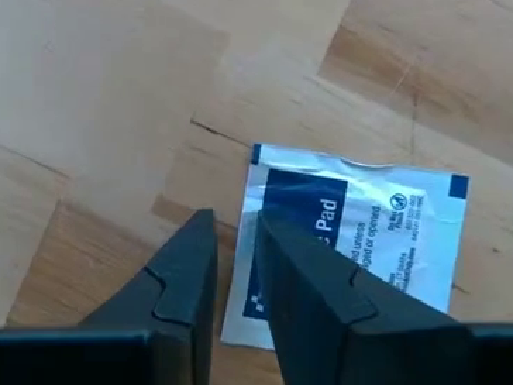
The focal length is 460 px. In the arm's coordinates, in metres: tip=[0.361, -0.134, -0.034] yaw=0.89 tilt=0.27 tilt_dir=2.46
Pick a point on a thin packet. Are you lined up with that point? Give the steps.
Thin packet: pixel (382, 210)
Where the gripper would land: (244, 227)
Gap right in the image ≈ 0.026 m
Gap up in the image ≈ 0.008 m
Image right, in the arm's axes = (cos(yaw), sin(yaw)) = (cos(0.89), sin(0.89)) = (0.629, 0.777)
Image up, in the arm's axes = (-sin(yaw), cos(yaw)) = (-0.777, 0.629)
Move = gap right * image right + gap up * image up = 0.026 * (0.629, 0.777) + 0.008 * (-0.777, 0.629) = (0.010, 0.025) m
Goal = tip + move = (0.361, -0.134) + (0.010, 0.025) = (0.371, -0.109) m
Length of the move = sqrt(0.010^2 + 0.025^2) = 0.027 m
Lined up (within 0.02 m)? 0.027 >= 0.02, so no
